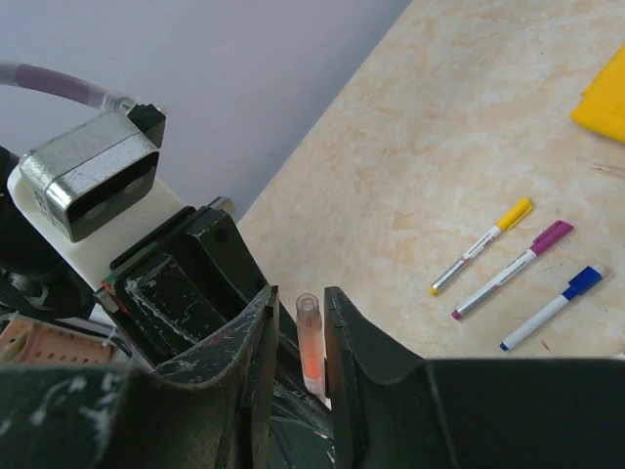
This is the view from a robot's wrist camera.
range to the blue cap at (584, 280) (millimetres):
326
range to the point at (340, 271) (millimetres):
530
range to the magenta cap at (553, 234) (millimetres):
361
range to the yellow cap at (515, 212) (millimetres):
395
range to the point at (282, 364) (millimetres):
188
